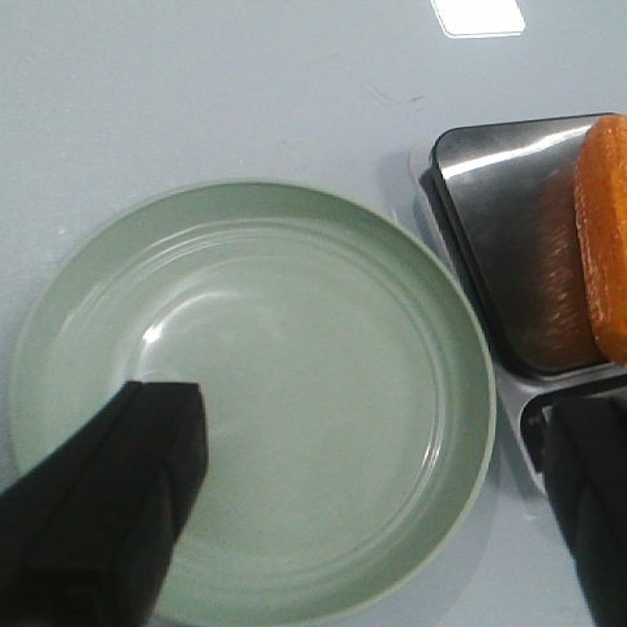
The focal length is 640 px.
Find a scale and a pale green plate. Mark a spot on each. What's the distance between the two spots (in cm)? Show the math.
Scale: pixel (494, 209), depth ≈ 32.2 cm
Pale green plate: pixel (328, 342), depth ≈ 30.3 cm
Difference in the image plane ≈ 10.5 cm
Depth difference = 32.2 - 30.3 = 1.9 cm
Straight-line distance = √(difference in the image plane² + depth difference²) = √(10.5² + 1.9²) = 10.7 cm
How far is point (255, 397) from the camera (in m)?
0.284
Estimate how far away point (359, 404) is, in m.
0.293
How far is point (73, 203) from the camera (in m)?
0.318
